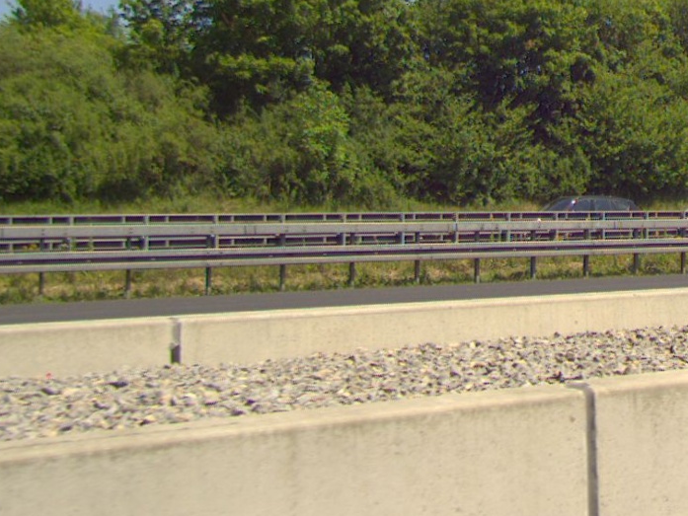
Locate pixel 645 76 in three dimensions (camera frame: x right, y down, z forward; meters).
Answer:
(15.56, -9.02, 48.41)

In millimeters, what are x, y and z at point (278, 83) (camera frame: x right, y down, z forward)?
(-2795, -7586, 45064)

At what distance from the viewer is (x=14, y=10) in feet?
173

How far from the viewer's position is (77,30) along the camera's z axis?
4561cm

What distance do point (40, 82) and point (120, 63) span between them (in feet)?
15.2

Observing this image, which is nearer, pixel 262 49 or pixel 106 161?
pixel 106 161

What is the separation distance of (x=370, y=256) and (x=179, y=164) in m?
21.8

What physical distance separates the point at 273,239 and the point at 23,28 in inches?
1187

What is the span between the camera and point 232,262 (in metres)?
20.5

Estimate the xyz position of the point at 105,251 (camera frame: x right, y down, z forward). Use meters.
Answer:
(-3.86, -0.15, 17.64)

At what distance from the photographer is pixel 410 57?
45369 millimetres

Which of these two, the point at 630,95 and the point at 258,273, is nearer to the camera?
the point at 258,273

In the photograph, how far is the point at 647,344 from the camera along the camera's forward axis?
4.85 meters

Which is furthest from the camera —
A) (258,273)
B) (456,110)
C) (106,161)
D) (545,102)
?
(545,102)

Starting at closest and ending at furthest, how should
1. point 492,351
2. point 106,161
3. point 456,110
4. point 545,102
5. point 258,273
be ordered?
point 492,351, point 258,273, point 106,161, point 456,110, point 545,102

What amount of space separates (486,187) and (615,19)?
12.0 metres

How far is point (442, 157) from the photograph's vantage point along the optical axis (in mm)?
43819

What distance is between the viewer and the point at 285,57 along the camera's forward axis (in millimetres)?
44402

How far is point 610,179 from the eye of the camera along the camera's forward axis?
46.4 metres

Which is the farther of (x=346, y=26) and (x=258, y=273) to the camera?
(x=346, y=26)

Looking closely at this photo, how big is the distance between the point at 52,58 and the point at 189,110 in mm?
6424

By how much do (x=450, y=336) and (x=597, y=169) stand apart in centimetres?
4262

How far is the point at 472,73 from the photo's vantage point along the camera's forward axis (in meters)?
46.3
